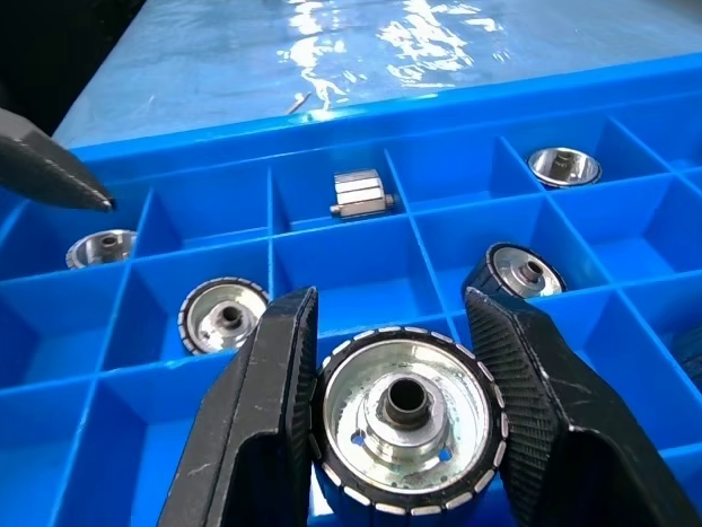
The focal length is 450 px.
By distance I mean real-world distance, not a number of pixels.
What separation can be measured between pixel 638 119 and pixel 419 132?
0.345 feet

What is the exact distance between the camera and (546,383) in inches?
2.59

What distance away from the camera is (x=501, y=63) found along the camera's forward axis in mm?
352

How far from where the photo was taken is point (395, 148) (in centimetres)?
20.2

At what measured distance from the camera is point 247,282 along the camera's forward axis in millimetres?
168

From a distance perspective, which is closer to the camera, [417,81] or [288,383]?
[288,383]

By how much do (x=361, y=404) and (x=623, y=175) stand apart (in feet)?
0.62

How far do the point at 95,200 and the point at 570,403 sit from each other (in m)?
0.13

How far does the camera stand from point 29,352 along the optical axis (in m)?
0.17

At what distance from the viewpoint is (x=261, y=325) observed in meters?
0.08

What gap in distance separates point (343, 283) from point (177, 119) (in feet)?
0.74

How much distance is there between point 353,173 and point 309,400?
5.24 inches

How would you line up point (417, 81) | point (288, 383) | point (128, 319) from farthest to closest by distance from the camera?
1. point (417, 81)
2. point (128, 319)
3. point (288, 383)

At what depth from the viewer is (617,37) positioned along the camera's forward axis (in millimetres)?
373

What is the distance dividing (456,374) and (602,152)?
0.18 metres

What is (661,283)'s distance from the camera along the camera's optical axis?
0.14 meters

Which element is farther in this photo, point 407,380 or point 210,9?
point 210,9

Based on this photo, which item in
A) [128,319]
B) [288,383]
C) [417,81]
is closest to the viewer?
[288,383]

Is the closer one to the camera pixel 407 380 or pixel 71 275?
pixel 407 380

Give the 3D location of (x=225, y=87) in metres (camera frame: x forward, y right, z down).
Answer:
(0.363, -0.105, -0.146)

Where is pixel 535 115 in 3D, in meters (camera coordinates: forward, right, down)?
(0.204, 0.084, -0.068)

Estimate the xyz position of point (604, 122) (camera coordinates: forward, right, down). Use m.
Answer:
(0.209, 0.119, -0.066)

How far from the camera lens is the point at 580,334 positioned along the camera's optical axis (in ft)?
0.50
